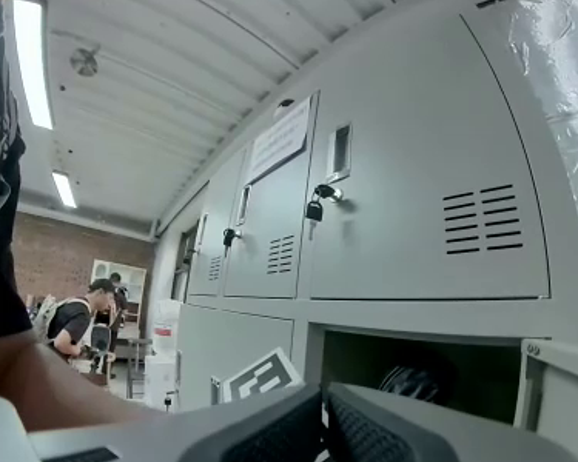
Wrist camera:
the spot at (384, 327) or the spot at (342, 334) in front ... the spot at (384, 327)
the spot at (389, 119) or the spot at (407, 387) in front ... the spot at (407, 387)
the spot at (534, 348) or the spot at (359, 108) in front ... the spot at (534, 348)
the spot at (398, 310) camera range ... 203 mm
the spot at (534, 348) to the spot at (398, 310) straight line ... 125 mm
